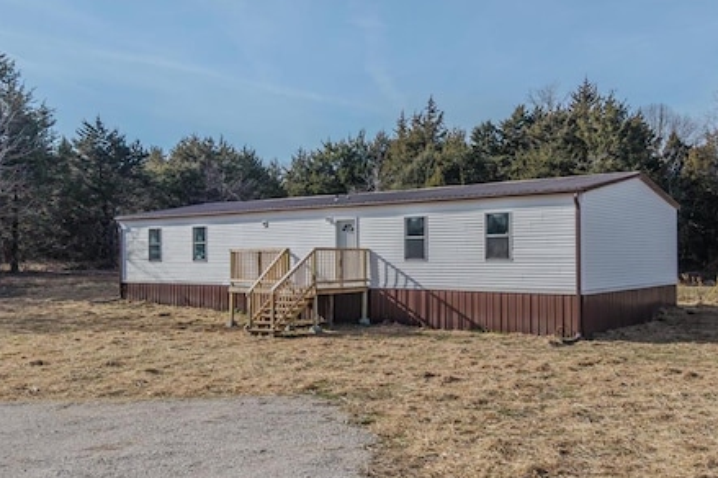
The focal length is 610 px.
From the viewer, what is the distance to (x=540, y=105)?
111 feet

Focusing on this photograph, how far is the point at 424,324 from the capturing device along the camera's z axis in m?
13.0

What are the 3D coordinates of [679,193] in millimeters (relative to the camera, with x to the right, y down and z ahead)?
(14098, -1983, 25594)

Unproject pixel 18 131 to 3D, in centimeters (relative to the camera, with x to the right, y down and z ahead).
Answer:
(-1396, -443, 2674)

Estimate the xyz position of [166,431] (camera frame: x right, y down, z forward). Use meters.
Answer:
(-1.70, 1.71, 5.60)

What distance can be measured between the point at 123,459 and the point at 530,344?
24.0 feet

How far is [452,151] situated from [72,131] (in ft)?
64.6

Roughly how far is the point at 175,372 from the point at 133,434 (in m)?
3.13

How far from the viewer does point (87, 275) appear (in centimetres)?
2761

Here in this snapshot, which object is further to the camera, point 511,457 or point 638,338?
point 638,338

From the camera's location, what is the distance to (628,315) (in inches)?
494

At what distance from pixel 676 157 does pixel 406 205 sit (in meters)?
20.6

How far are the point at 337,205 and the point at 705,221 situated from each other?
18671 millimetres

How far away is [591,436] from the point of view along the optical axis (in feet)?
16.6

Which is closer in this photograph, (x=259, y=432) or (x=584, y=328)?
(x=259, y=432)

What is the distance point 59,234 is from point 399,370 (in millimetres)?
27403

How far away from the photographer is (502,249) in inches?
469

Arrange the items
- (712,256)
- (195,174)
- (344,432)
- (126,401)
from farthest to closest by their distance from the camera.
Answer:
1. (195,174)
2. (712,256)
3. (126,401)
4. (344,432)

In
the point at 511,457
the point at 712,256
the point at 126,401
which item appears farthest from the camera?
the point at 712,256

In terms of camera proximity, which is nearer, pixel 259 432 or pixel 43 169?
pixel 259 432

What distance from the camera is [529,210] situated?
1155 centimetres

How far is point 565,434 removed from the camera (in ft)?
16.9

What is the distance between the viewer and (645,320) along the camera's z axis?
519 inches
